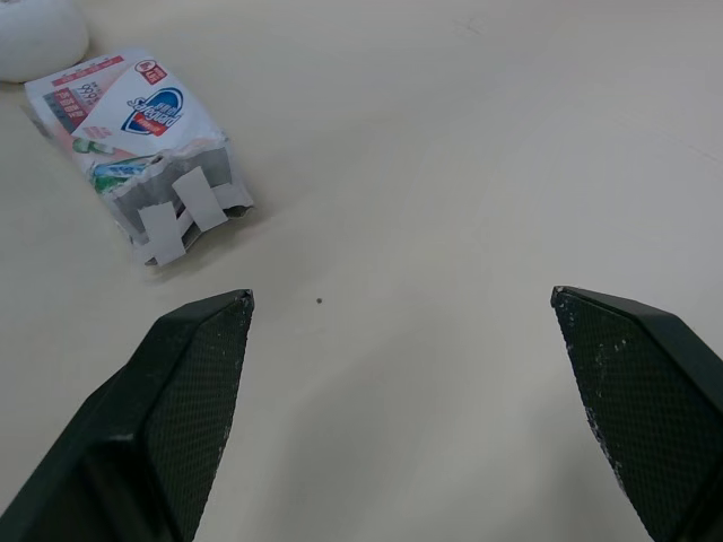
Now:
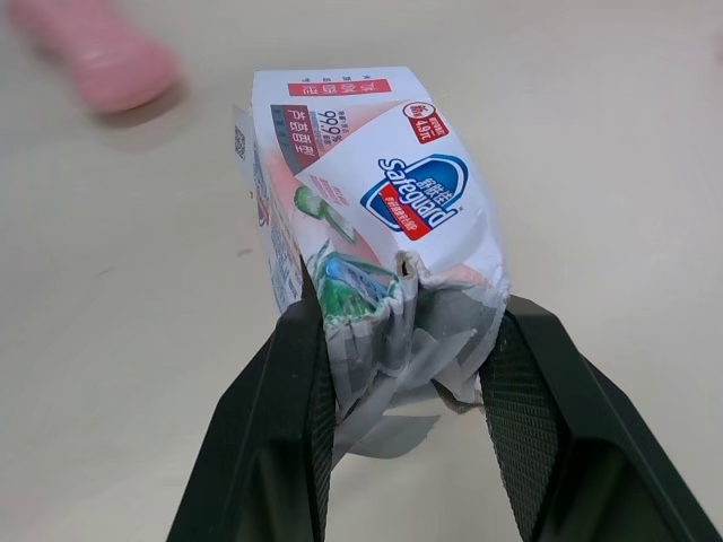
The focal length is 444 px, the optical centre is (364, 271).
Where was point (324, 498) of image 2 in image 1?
on the gripper
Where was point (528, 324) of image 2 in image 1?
on the gripper
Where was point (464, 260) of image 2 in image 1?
moved
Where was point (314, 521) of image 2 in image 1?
on the gripper
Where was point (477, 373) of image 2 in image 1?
on the gripper
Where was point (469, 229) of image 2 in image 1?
moved
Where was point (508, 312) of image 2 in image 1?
on the gripper
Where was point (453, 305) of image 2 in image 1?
moved
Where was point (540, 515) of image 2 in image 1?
on the gripper
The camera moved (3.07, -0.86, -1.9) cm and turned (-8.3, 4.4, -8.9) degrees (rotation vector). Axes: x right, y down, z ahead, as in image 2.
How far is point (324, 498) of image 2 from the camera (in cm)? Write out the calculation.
Match in image 1: it moves with the camera, so can't triangulate
Estimated depth ≈ 6.9 cm
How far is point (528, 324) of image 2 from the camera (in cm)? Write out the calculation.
Match in image 1: it moves with the camera, so can't triangulate
Estimated depth ≈ 7.3 cm
